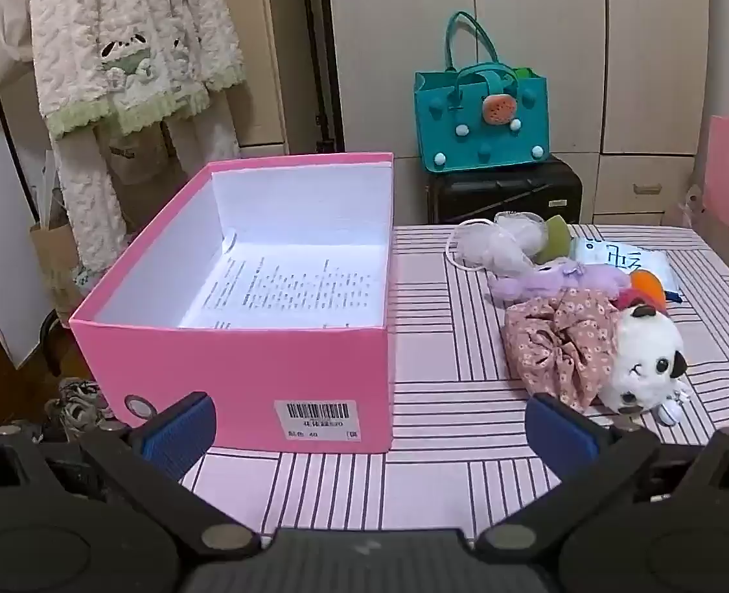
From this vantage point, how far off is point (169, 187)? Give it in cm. 136.7 centimetres
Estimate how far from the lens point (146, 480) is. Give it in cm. 7.4 centimetres
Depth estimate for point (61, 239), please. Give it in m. 1.153 metres
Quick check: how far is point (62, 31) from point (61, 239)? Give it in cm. 68.2 centimetres
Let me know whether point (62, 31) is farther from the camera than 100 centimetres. Nope
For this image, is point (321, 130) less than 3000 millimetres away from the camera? Yep
